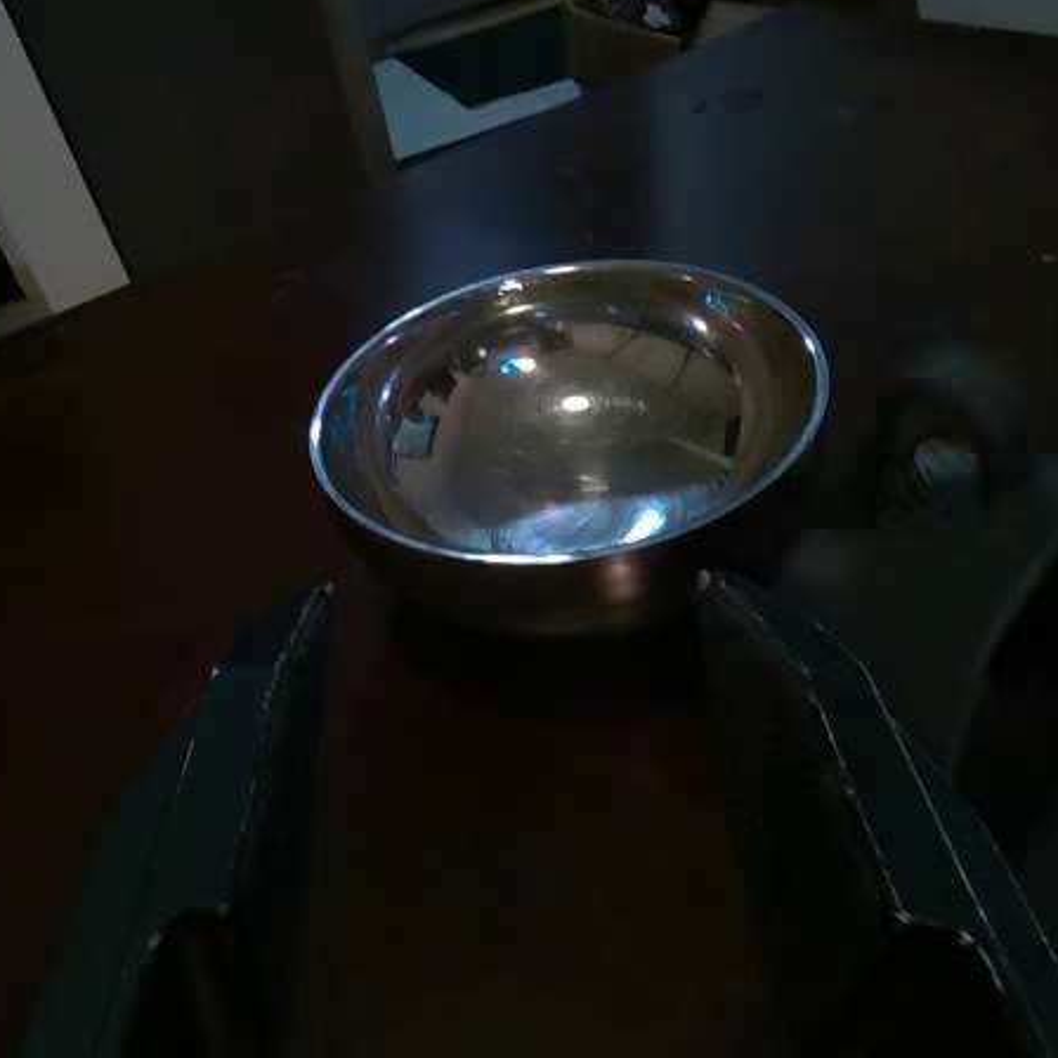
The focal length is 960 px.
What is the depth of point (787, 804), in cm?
8.3
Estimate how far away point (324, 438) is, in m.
0.312
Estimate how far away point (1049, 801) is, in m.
0.213
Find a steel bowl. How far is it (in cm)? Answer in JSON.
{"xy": [575, 433], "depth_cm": 34.1}
